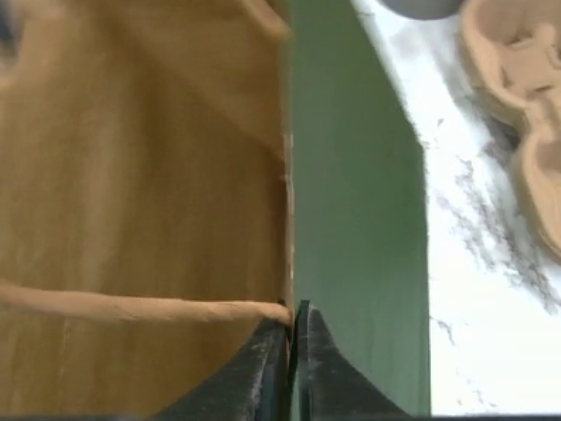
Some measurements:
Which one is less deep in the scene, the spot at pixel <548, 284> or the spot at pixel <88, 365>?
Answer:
The spot at pixel <88, 365> is in front.
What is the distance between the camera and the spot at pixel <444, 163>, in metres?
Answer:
The camera is 0.422 meters from the spot at pixel <444, 163>.
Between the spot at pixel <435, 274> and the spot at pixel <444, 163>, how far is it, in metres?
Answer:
It's about 0.086 meters.
